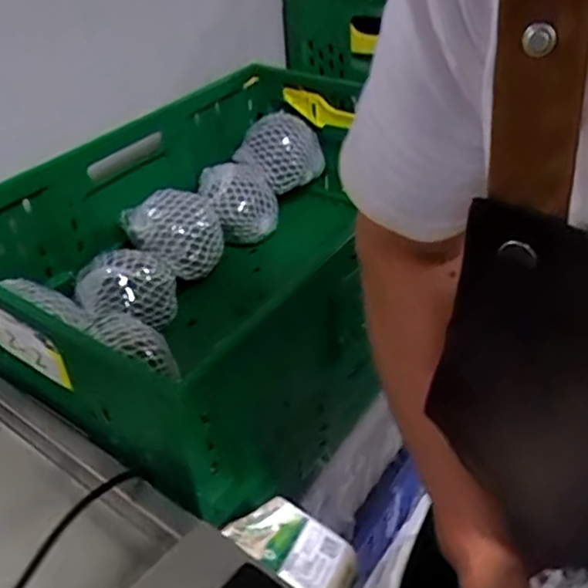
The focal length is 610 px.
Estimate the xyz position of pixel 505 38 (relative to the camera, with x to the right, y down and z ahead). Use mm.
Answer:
(72, -87, 207)

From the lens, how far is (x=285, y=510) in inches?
18.75

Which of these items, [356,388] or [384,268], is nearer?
[384,268]

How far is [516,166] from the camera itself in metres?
0.22

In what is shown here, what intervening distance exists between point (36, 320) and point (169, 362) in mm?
169

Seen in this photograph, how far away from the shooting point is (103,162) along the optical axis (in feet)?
2.57

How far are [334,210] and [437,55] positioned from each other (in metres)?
0.77

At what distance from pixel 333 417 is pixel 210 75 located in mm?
683

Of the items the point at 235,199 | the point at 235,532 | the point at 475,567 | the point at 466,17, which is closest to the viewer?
the point at 466,17

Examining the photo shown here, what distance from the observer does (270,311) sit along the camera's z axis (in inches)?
19.69

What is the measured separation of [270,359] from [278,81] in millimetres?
649

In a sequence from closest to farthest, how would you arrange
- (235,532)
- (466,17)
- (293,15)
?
(466,17)
(235,532)
(293,15)

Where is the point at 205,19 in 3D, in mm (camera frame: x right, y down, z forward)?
(-144, -448, 995)

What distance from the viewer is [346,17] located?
1057mm

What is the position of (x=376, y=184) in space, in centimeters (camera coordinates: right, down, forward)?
(4.5, -5.9, 32.9)

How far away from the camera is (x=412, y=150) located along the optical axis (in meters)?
0.30

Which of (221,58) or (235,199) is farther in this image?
(221,58)

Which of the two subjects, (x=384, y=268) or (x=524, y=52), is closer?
(x=524, y=52)

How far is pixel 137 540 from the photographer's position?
545 millimetres

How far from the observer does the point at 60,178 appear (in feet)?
2.42

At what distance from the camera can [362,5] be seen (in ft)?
3.44

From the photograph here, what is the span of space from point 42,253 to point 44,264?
0.02 metres

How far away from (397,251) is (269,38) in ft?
2.96
